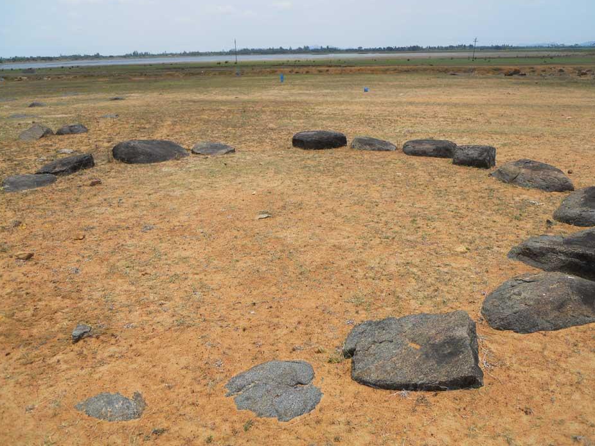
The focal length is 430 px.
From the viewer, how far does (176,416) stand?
402cm

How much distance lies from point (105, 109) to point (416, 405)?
25169mm

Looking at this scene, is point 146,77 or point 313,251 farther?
point 146,77

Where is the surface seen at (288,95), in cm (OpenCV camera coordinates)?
(-61, -916, 3113)

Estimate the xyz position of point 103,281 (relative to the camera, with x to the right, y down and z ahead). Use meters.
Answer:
(-2.85, 0.86, 6.44)

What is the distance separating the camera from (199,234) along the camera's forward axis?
7969 millimetres

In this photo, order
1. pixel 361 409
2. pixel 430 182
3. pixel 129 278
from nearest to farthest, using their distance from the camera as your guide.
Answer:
pixel 361 409 < pixel 129 278 < pixel 430 182

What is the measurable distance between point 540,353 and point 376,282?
223 cm

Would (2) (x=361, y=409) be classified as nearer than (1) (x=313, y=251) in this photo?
Yes

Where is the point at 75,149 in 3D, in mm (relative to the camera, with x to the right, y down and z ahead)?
(-7562, -2519, 14956)

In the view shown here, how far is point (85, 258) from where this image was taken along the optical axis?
281 inches

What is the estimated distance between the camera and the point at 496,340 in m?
4.82

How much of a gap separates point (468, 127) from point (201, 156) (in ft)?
35.2

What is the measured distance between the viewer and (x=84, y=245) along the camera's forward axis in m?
7.65

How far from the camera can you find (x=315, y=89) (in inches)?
1379

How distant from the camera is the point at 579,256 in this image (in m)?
5.79

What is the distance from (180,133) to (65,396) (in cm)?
1410

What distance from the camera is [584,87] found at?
103 feet

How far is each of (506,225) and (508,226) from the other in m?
0.06

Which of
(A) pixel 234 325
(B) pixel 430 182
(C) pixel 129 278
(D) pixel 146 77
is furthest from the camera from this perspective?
(D) pixel 146 77

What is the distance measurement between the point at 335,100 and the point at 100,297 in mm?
23420

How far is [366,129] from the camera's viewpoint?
17.5 meters

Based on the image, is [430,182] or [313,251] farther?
[430,182]
